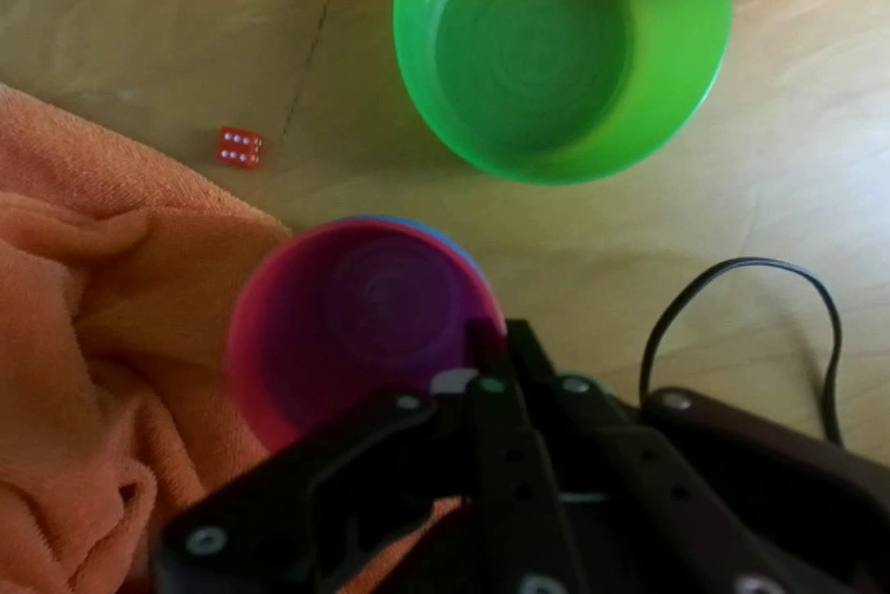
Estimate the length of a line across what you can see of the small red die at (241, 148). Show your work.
Actual span: about 1.7 cm
Edge pixels: (219, 145), (260, 151)
Apparent span = sqrt((260 - 219)^2 + (151 - 145)^2) = 41 px
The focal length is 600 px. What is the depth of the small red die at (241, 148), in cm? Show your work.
Distance = focal length * actual span / apparent span = 600 * 1.7 / 41 = 24.9 cm
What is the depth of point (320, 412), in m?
0.20
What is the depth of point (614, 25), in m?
0.26
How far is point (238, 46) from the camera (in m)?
0.27
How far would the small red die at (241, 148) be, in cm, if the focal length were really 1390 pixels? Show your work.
Distance = focal length * actual span / apparent span = 1390 * 1.7 / 41 = 57.6 cm
